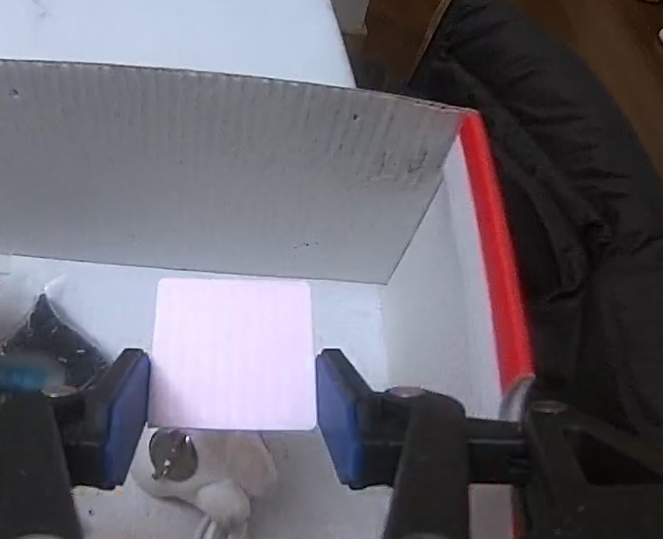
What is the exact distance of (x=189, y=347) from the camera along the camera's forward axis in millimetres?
153

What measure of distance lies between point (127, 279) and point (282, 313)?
12.2 centimetres

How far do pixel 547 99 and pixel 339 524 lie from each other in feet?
0.81

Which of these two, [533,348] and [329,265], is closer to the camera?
[329,265]

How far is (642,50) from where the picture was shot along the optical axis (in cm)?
182.3

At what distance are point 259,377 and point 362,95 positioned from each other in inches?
3.55

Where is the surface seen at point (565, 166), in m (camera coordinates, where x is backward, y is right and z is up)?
(-0.319, 0.122, 0.050)

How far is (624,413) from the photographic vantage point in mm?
243

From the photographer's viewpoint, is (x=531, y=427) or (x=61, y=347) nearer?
(x=531, y=427)

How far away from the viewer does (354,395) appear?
0.12 metres

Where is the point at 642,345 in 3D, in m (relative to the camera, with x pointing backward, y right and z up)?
(-0.254, 0.132, -0.034)

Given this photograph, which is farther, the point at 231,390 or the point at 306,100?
the point at 306,100

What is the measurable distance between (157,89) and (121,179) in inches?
1.78

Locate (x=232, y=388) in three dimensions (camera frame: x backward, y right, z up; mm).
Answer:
(-150, -23, -28)

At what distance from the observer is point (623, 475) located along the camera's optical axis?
0.268 feet

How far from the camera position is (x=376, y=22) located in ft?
5.22

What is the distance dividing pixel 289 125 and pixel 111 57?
17.8 centimetres

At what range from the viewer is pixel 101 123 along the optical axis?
0.638ft

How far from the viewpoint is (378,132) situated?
0.20 meters

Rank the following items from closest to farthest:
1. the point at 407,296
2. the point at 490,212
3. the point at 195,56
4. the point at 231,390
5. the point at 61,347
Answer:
the point at 231,390
the point at 490,212
the point at 61,347
the point at 407,296
the point at 195,56

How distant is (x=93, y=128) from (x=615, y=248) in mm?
226

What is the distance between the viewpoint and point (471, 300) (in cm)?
18.4

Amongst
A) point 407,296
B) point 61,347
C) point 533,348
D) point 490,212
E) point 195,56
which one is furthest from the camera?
point 195,56
